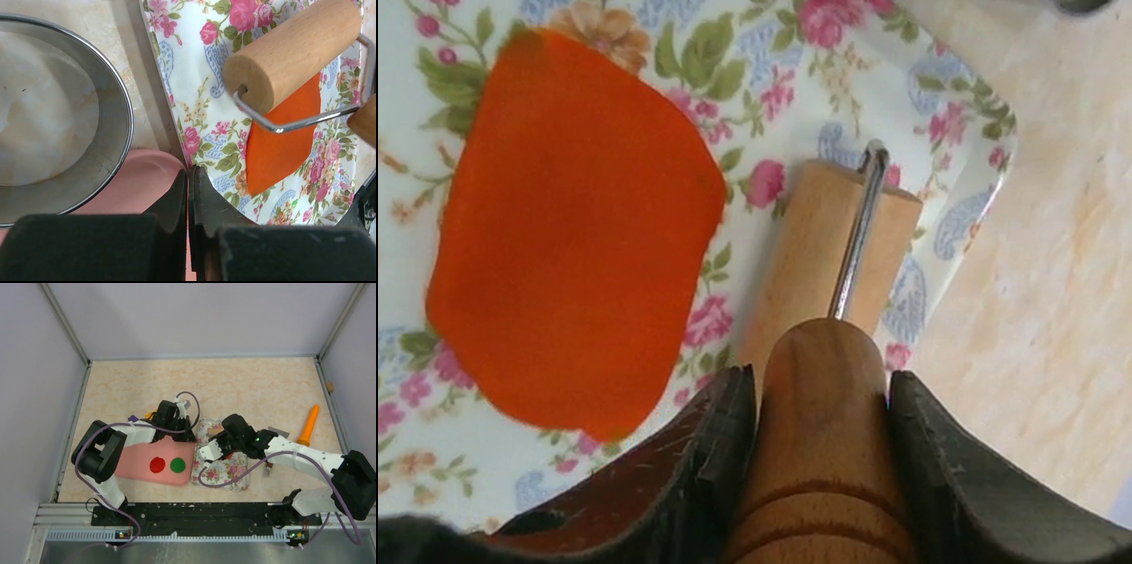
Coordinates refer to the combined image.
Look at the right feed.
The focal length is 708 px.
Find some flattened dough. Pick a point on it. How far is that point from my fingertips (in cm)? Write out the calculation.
Where the fingertips would meet: at (819, 384), depth: about 14.9 cm
Flattened dough: at (574, 225), depth: about 18.4 cm
Ahead = object depth - fingertip depth = 18.4 - 14.9 = 3.5 cm
Right of the fingertips: about -6.5 cm
Down from the fingertips: about -3.6 cm
Straight-line distance = sqrt(ahead^2 + right^2 + down^2) = sqrt(3.5^2 + (-6.5)^2 + (-3.6)^2) = 8.2 cm
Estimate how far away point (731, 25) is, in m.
0.19
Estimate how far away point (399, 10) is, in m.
0.15
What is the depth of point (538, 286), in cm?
18.6
